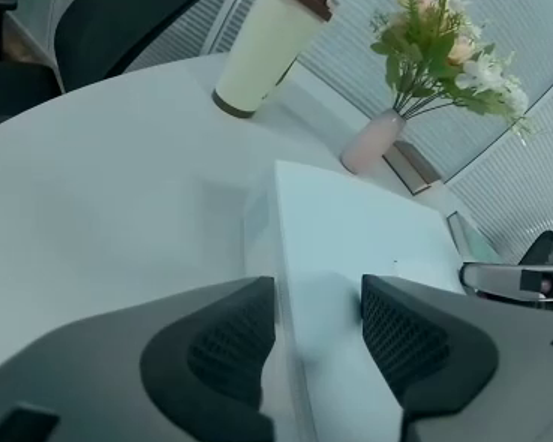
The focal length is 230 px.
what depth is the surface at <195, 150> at 23 cm
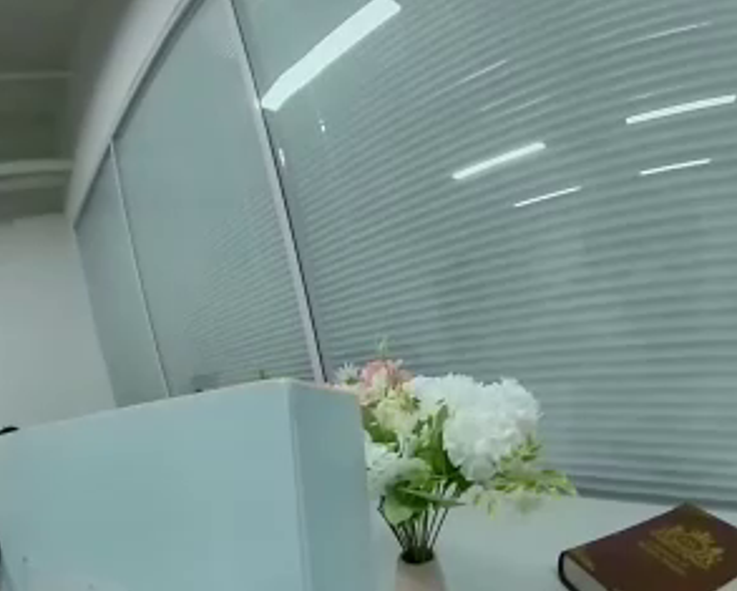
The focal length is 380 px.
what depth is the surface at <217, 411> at 10 cm
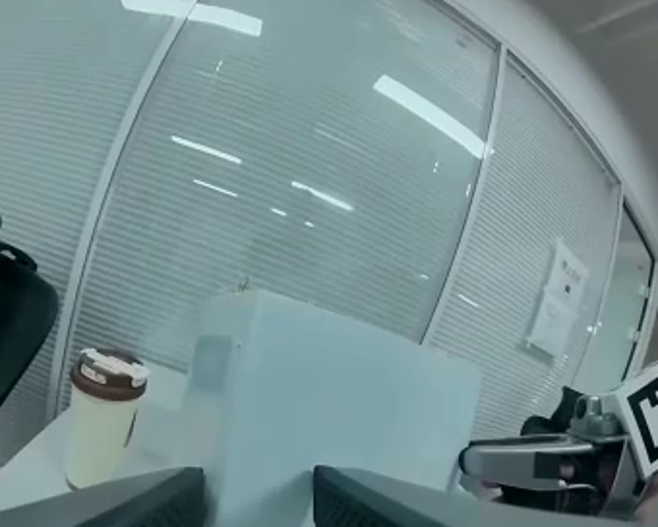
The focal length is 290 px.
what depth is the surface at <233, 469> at 9 cm
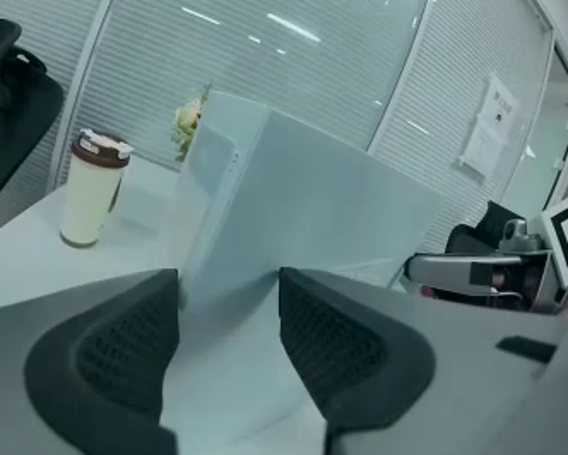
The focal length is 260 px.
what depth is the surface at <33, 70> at 35 cm
